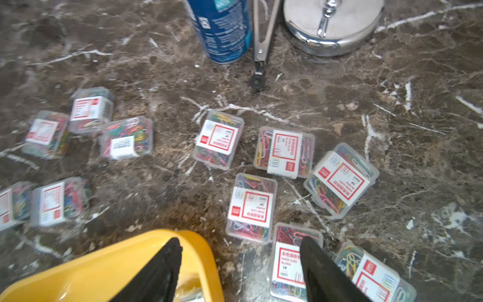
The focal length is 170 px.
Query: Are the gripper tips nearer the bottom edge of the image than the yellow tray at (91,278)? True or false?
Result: False.
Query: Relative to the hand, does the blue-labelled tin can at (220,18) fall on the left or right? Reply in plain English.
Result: To bring the tool in line with the blue-labelled tin can at (220,18), nudge it left.
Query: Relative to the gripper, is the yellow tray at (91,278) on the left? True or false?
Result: True.
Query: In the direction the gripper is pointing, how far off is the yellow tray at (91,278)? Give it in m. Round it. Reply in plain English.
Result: The gripper's remaining advance to be level with the yellow tray at (91,278) is 0.07 metres.
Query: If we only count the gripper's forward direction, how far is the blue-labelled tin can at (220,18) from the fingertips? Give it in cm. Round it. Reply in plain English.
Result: The blue-labelled tin can at (220,18) lies ahead of the gripper tips, along the gripper axis, by 19 centimetres.
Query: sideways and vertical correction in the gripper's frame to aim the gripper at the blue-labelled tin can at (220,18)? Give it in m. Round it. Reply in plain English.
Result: To center the blue-labelled tin can at (220,18) on the tool axis, the gripper moves 0.03 metres to the left and 0.13 metres up.
